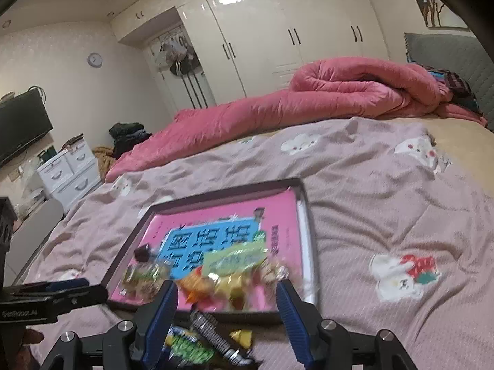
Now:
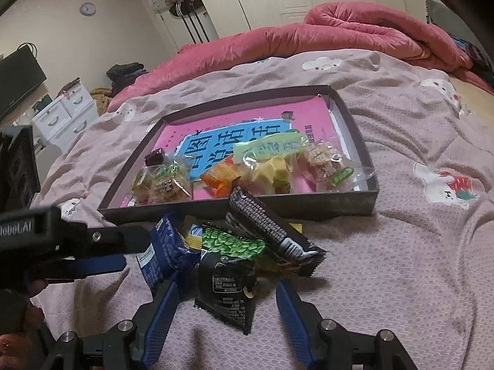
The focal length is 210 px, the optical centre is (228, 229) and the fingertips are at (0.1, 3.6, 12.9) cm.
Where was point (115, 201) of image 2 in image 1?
[109, 288]
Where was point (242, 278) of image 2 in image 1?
out of view
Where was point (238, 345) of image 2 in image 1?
out of view
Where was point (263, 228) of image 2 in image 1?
[212, 342]
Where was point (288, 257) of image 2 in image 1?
[230, 363]
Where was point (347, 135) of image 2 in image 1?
[307, 237]
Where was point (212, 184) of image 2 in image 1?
[185, 292]
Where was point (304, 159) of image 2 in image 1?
[259, 274]
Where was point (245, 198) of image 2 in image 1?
[201, 317]
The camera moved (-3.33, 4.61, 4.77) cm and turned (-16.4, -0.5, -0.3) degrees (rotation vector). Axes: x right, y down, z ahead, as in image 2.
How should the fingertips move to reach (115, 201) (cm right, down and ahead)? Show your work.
Match in image 1: (109, 288)
Lens distortion: too large to triangulate
Estimated depth ≈ 25.8 cm
Right of the camera ≈ -15.7 cm
Down from the camera ≈ -3.9 cm
From the fingertips = (right, down, depth) - fingertips = (-15.7, -3.9, 25.8) - (0.1, 3.6, 12.9) = (-15.8, -7.5, 12.9) cm
Between the fingers? no
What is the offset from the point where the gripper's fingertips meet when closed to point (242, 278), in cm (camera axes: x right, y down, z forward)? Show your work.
Match in image 1: out of view, so can't triangulate
Estimated depth ≈ 13.1 cm
Right of the camera = (x - centre x) · depth / focal length = (242 - 228) · 13.1 / 210 = 0.9 cm
Down from the camera = (y - centre y) · depth / focal length = (278 - 229) · 13.1 / 210 = 3.1 cm
From the fingertips = (right, down, depth) - fingertips = (0.9, 3.1, 13.1) - (0.1, 3.6, 12.9) = (0.8, -0.5, 0.2) cm
Between the fingers? yes
